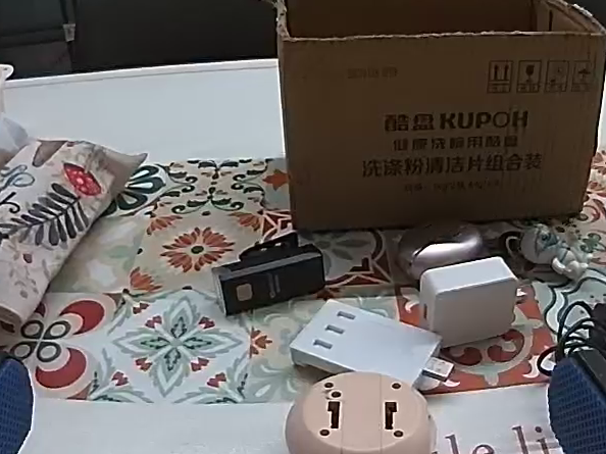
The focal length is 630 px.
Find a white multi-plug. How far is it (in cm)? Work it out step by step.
Position in the image: (366, 349)
Opposite edges: (301, 330), (430, 363)
Span in the image = √((430 - 301)² + (363 - 330)²) = 133 px
Physical span ≈ 7.6 cm
Distance from the camera = focal length · physical span / span in the image = 630 · 7.6 / 133 = 36.0 cm
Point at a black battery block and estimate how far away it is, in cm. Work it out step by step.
Position in the image: (272, 281)
Opposite edges: (219, 284), (322, 258)
Span in the image = √((322 - 219)² + (284 - 258)²) = 106 px
Physical span ≈ 6.8 cm
Distance from the camera = focal length · physical span / span in the image = 630 · 6.8 / 106 = 40.4 cm
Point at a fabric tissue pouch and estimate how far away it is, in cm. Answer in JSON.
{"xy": [2, 219], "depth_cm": 39.4}
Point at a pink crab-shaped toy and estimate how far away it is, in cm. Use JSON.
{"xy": [361, 434], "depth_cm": 26.2}
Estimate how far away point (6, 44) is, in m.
1.795
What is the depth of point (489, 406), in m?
0.310
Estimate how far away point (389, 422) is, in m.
0.268
